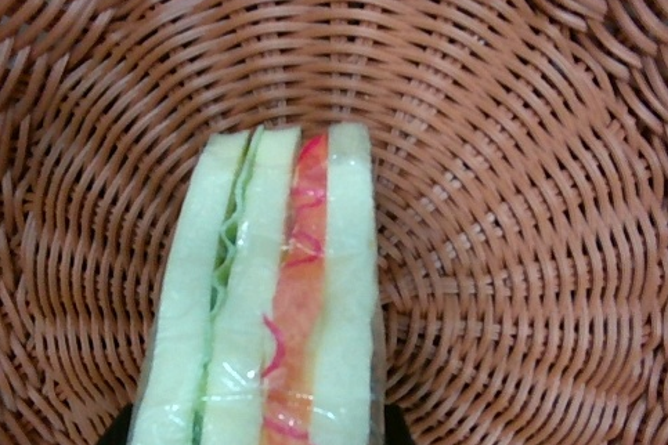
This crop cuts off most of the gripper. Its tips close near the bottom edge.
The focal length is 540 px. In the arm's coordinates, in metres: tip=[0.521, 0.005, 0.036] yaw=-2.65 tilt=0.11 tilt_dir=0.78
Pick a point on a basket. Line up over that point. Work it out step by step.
Basket: at (552, 191)
Going straight down, the gripper lands at: (278, 391)
Offset right in the image: about 0.086 m
Offset up in the image: about 0.070 m
Image right, in the arm's axes = (cos(yaw), sin(yaw)) = (cos(-2.65), sin(-2.65)) = (-0.882, -0.472)
Image up, in the arm's axes = (-sin(yaw), cos(yaw)) = (0.472, -0.882)
Move = offset right * image right + offset up * image up = 0.086 * (-0.882, -0.472) + 0.070 * (0.472, -0.882) = (-0.043, -0.102) m
New position = tip + move = (0.521, 0.005) + (-0.043, -0.102) = (0.478, -0.097) m
Length of the move = sqrt((-0.043)^2 + (-0.102)^2) = 0.111 m
Already lined up (within 0.02 m)? 0.111 >= 0.02, so no
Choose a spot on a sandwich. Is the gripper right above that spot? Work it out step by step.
Sandwich: at (277, 372)
Going straight down, the gripper lands at: (278, 391)
Offset right in the image: about 0.012 m
Offset up in the image: about 0.039 m
Image right, in the arm's axes = (cos(yaw), sin(yaw)) = (cos(-2.65), sin(-2.65)) = (-0.882, -0.472)
Image up, in the arm's axes = (-sin(yaw), cos(yaw)) = (0.472, -0.882)
Move = offset right * image right + offset up * image up = 0.012 * (-0.882, -0.472) + 0.039 * (0.472, -0.882) = (0.008, -0.040) m
New position = tip + move = (0.521, 0.005) + (0.008, -0.040) = (0.529, -0.035) m
Length of the move = sqrt(0.008^2 + (-0.040)^2) = 0.041 m
Lined up (within 0.02 m)? 0.041 >= 0.02, so no
